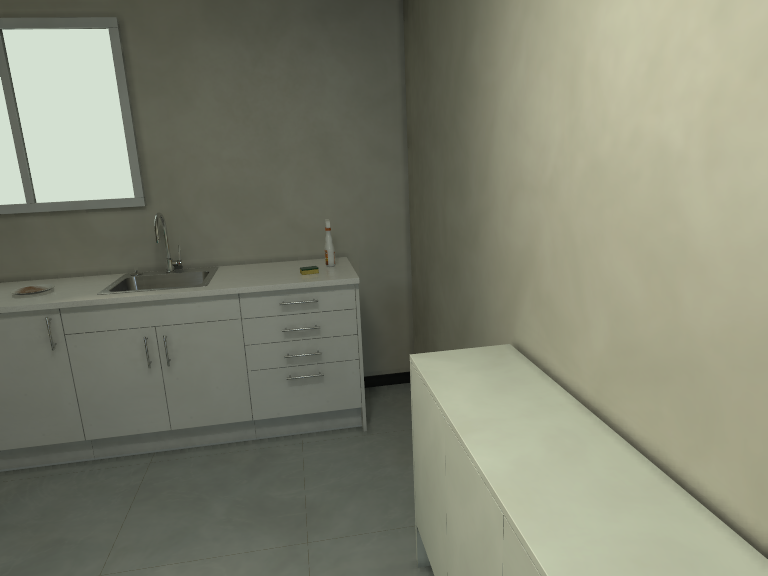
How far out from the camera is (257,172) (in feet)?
10.497

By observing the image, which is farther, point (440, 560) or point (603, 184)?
point (440, 560)

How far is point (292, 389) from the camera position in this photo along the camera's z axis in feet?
9.609

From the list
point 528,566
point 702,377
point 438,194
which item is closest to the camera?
point 528,566

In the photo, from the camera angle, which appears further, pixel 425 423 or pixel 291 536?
pixel 291 536

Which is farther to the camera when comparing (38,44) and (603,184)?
(38,44)

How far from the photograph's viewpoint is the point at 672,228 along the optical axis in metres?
1.062

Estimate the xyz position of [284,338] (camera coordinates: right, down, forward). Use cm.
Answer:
(-53.0, 26.9, 285.4)

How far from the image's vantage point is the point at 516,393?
152.2 centimetres

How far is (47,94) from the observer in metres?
2.909

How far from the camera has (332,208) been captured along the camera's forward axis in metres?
3.326

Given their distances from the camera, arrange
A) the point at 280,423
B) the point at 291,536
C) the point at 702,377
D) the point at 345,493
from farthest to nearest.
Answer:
the point at 280,423 → the point at 345,493 → the point at 291,536 → the point at 702,377

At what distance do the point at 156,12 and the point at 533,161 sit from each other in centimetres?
239.6

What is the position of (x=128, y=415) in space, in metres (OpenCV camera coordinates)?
(-1.337, 0.667, 2.805)

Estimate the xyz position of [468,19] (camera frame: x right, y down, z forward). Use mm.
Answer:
(329, -1044, 2085)

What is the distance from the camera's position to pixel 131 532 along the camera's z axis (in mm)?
2310

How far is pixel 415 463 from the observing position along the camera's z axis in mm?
1911

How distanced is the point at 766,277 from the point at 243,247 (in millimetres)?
2851

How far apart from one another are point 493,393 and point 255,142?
7.440ft

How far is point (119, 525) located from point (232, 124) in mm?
2152

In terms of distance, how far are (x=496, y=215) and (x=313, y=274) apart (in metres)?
1.269

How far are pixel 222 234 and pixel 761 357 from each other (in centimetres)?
289.0

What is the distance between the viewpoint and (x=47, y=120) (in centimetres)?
293.8
